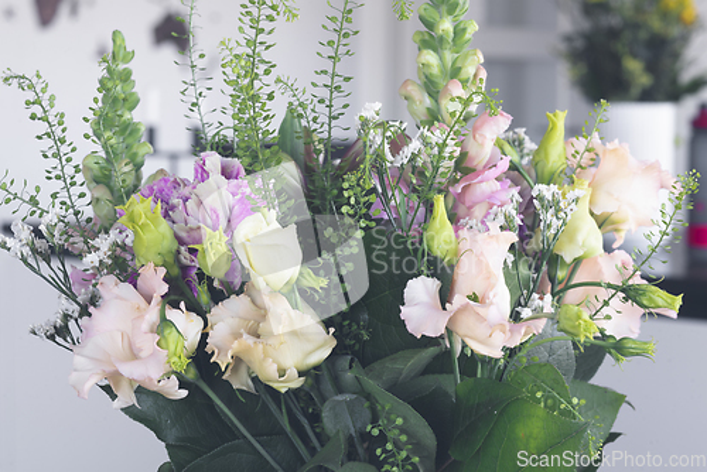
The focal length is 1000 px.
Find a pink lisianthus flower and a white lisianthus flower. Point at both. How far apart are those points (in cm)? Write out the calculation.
Pink lisianthus flower: at (130, 339), depth ≈ 53.0 cm
White lisianthus flower: at (266, 341), depth ≈ 52.3 cm
Gap in the image plane ≈ 7.3 cm
Depth gap = 53.0 - 52.3 = 0.7 cm
Distance = √(gap in the image plane² + depth gap²) = √(7.3² + 0.7²) = 7.3 cm
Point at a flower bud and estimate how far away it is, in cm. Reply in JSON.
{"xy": [580, 231], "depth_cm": 55.3}
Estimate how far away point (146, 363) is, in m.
0.51
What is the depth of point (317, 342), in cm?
53.3
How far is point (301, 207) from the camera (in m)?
0.57
